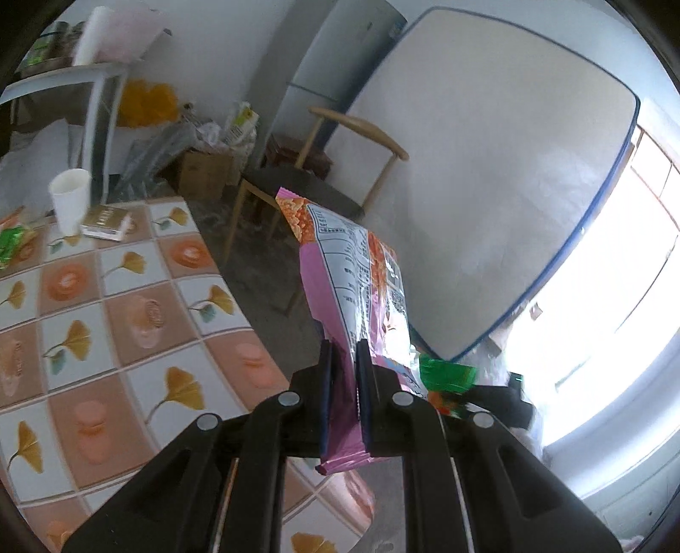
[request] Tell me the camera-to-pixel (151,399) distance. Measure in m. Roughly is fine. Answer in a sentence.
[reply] Pixel (151,399) sits 0.17 meters from the camera.
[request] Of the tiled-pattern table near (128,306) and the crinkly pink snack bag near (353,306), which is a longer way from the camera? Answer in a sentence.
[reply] Comparing how far the tiled-pattern table near (128,306) and the crinkly pink snack bag near (353,306) are from the camera, the farther is the tiled-pattern table.
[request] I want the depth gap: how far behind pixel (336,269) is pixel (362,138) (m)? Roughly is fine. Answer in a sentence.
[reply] The range offset of pixel (362,138) beyond pixel (336,269) is 1.21 meters.
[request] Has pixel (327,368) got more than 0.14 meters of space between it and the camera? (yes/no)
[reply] No
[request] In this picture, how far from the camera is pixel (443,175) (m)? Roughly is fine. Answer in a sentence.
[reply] Seen from the camera, pixel (443,175) lies at a depth of 1.07 meters.
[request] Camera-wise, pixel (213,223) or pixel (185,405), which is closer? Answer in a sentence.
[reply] Weighing pixel (213,223) against pixel (185,405) for camera distance, the nearer is pixel (185,405).
